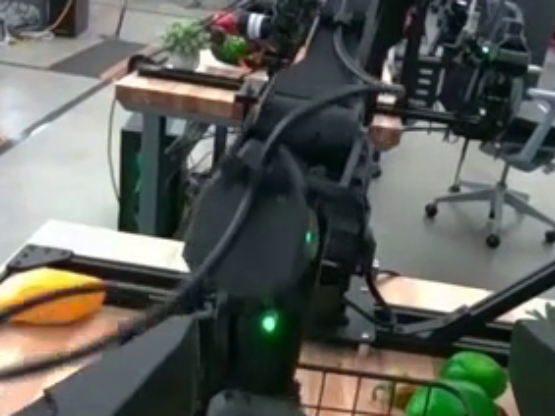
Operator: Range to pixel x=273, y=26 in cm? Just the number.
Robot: 165
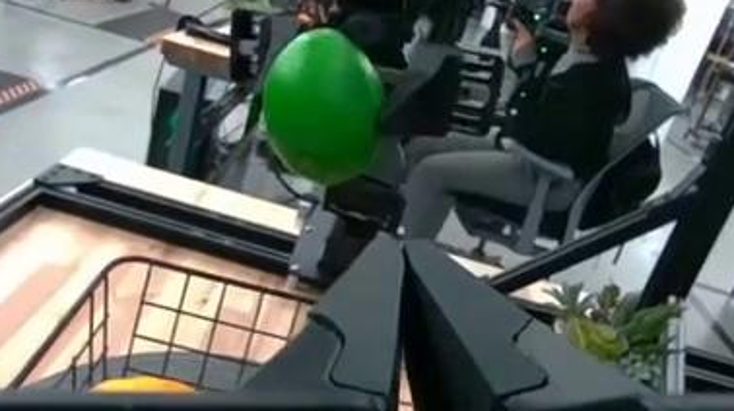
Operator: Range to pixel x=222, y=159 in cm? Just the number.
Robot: 248
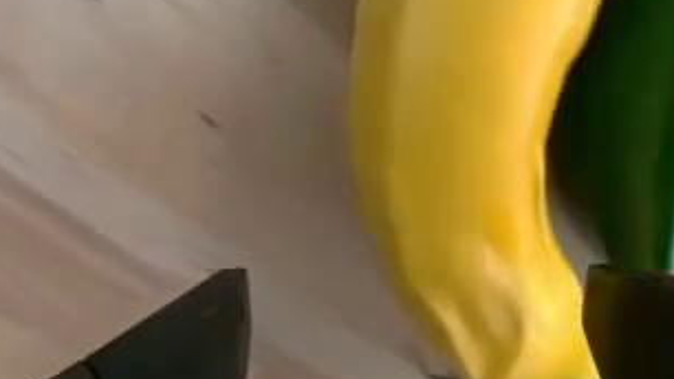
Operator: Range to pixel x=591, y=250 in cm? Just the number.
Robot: 15
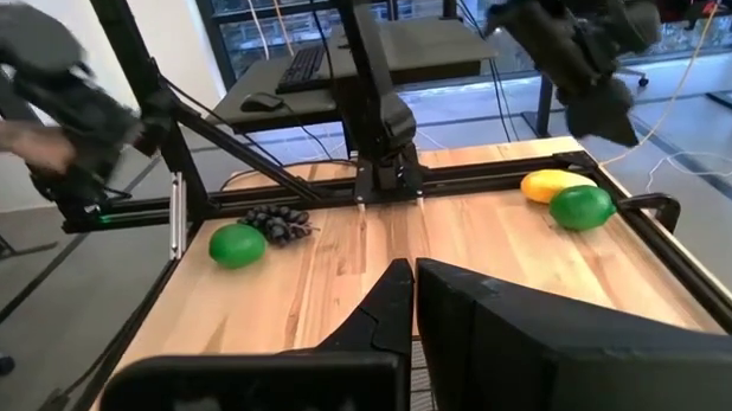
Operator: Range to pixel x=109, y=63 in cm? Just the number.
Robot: 284
